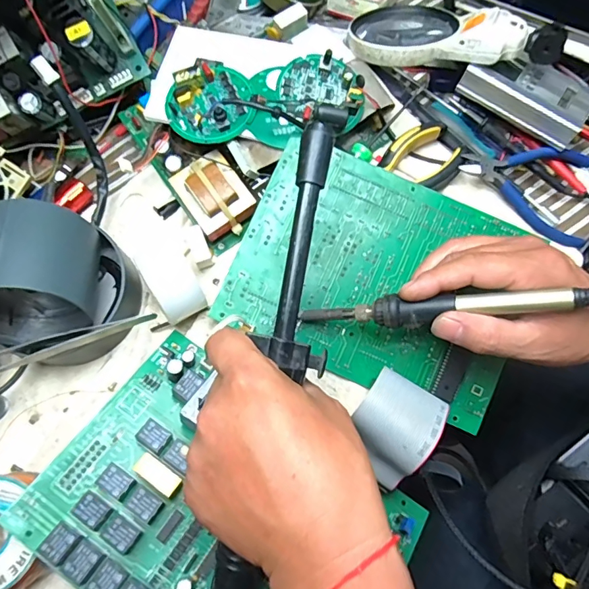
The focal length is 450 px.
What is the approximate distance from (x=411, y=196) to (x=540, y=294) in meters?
0.128

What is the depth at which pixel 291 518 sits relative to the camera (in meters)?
0.192

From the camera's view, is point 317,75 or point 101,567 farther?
point 317,75

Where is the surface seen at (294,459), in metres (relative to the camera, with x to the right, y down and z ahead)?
(0.000, 0.073, 0.199)

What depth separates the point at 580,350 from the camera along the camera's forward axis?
0.919 feet

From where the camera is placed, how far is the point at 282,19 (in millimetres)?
396

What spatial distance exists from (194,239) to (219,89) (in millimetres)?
122

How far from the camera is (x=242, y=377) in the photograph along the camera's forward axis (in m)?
0.214

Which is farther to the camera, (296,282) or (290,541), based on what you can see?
(296,282)

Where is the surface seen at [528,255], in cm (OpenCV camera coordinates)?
(14.0, -2.3, 27.0)

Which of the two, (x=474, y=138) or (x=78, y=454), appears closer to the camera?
(x=78, y=454)

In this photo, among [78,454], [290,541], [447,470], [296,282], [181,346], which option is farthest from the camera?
[447,470]

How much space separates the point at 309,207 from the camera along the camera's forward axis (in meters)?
0.256

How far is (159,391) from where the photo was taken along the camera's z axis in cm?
32.5

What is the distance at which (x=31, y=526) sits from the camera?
0.272 m

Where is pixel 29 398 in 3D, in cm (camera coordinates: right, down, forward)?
(-20.0, 7.8, 34.1)

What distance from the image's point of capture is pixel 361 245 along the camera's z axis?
0.347m

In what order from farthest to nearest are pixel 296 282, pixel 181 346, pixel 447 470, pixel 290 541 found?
pixel 447 470 → pixel 181 346 → pixel 296 282 → pixel 290 541

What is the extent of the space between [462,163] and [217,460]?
296 mm

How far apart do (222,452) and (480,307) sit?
17.7cm

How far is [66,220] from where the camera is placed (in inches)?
12.18

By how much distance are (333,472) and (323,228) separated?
196mm

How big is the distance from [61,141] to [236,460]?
33.9cm
